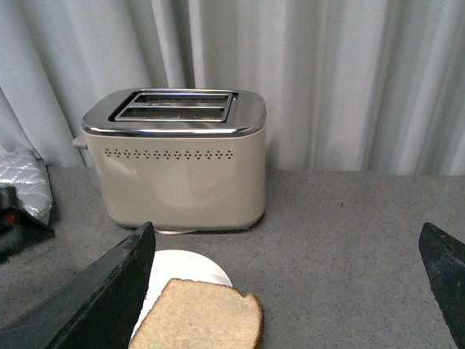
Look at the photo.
Question: A person facing toward the camera: which side of the toaster is the silver quilted mitt on for them, left or right?
Answer: right

Question: If a robot asked for the rightmost of the toaster and the silver quilted mitt picked the toaster, did it make a mistake?
Answer: no

